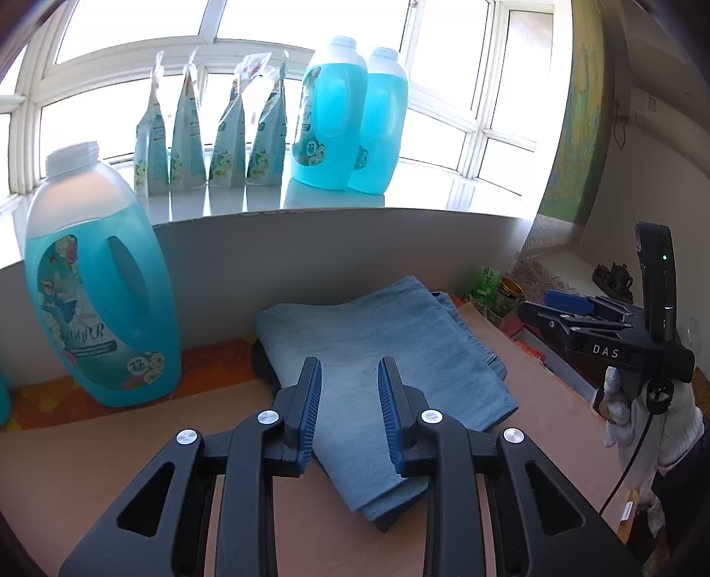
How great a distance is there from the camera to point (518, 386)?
0.37 meters

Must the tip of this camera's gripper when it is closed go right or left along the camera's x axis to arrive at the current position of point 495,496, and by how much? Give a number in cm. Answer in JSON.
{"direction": "right", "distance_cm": 4.3}

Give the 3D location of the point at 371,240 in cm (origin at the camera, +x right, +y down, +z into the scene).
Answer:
(2.9, -8.3, 40.4)

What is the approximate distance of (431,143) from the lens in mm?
1327

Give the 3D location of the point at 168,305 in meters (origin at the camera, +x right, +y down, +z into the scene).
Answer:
(-0.186, 0.009, 0.235)

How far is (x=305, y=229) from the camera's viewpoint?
0.33 m

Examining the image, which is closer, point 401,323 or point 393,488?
point 393,488

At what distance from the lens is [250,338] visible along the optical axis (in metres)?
0.36

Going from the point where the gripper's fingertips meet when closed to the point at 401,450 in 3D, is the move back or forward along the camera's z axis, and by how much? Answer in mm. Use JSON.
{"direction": "back", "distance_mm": 56}

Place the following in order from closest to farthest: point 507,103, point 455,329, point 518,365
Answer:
1. point 455,329
2. point 518,365
3. point 507,103

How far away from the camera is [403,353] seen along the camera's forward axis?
1.009 feet

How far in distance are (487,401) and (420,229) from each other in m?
0.30

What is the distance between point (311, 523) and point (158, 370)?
219 millimetres

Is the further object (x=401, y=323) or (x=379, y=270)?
(x=379, y=270)

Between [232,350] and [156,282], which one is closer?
[156,282]

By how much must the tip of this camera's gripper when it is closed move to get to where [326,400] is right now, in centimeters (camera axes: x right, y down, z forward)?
(-2.2, 5.9, 10.6)

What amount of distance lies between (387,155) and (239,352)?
0.38m

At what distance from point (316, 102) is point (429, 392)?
0.44 metres

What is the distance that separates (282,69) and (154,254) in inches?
12.83

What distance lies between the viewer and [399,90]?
1.141 feet

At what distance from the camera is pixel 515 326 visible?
0.64 meters

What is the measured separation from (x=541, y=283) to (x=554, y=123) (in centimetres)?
52.6

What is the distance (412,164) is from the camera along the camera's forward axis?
1.32 meters

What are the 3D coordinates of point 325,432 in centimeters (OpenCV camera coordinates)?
(-2.2, 11.4, 21.0)

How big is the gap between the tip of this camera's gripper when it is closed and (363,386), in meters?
0.14

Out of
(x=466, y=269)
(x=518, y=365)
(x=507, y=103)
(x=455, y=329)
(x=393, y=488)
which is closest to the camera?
(x=393, y=488)

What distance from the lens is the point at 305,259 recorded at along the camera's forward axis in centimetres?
35.5
